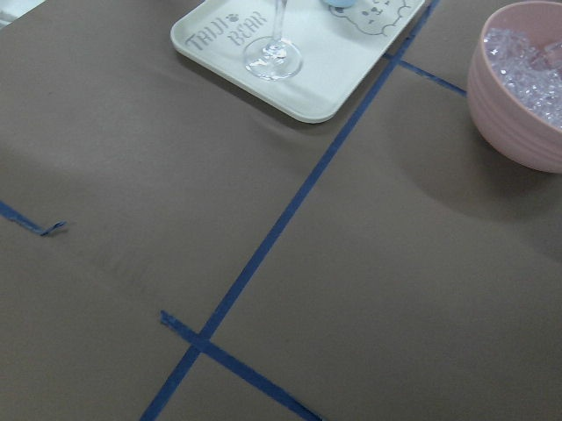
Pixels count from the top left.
Is it the surface at (303, 323) or the surface at (469, 164) that's closer to the camera? The surface at (303, 323) is closer to the camera.
Ranking the surface at (451, 132) and the surface at (371, 363) by distance from the camera, which comes out farther? The surface at (451, 132), I'd say.
farther from camera: the surface at (162, 291) or the surface at (197, 66)? The surface at (197, 66) sits farther back.
What depth would a depth sensor at the camera report for the surface at (82, 328) in centimeters? Close to 32 cm.
